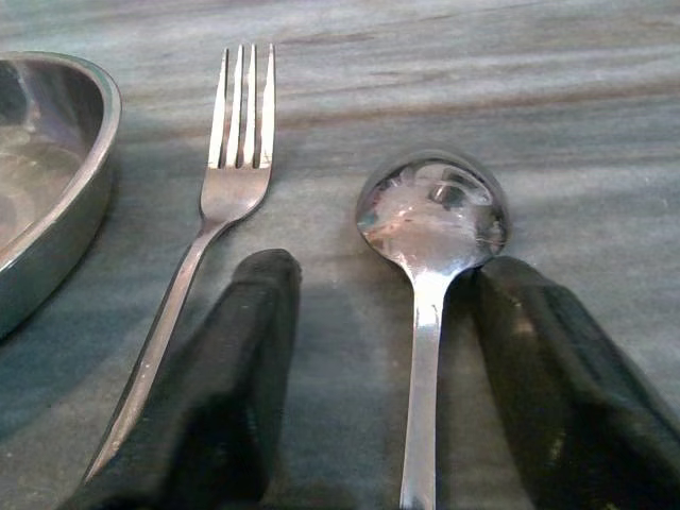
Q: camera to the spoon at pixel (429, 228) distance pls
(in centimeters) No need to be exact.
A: 11 cm
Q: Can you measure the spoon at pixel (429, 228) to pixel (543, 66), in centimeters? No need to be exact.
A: 11 cm
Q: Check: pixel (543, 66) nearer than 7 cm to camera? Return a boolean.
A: false
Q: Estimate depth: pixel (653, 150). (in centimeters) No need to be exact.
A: 13 cm
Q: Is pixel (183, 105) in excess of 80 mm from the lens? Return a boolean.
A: true
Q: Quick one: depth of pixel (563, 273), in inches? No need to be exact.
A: 4 in
